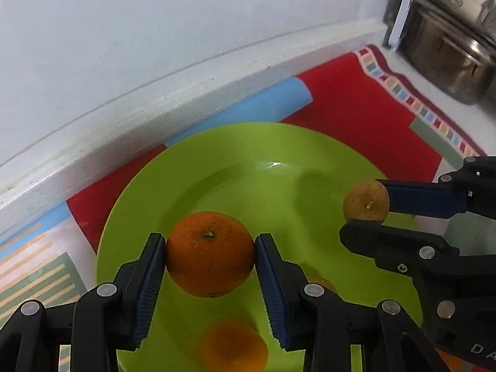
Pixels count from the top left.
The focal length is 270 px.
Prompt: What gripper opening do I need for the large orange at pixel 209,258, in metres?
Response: about 0.036 metres

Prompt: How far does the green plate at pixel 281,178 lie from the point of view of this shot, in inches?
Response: about 7.5 inches

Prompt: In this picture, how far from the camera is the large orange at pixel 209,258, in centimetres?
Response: about 9.8 centimetres

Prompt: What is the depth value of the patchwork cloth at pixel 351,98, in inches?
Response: about 10.0 inches

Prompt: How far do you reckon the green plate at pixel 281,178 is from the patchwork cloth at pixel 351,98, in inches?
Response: about 5.8 inches

